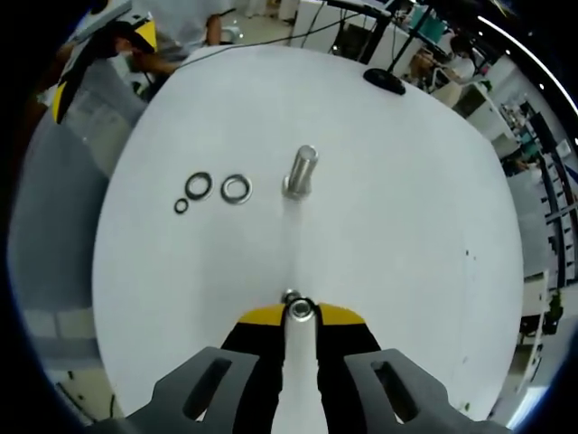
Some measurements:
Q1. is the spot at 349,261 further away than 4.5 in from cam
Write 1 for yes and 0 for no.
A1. 1

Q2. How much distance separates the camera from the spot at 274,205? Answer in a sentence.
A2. The distance from the camera to the spot at 274,205 comes out to 7.9 in.

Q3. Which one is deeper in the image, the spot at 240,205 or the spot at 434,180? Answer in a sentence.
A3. From the camera's viewpoint, the farther of the spot at 434,180 and the spot at 240,205 is the spot at 434,180.

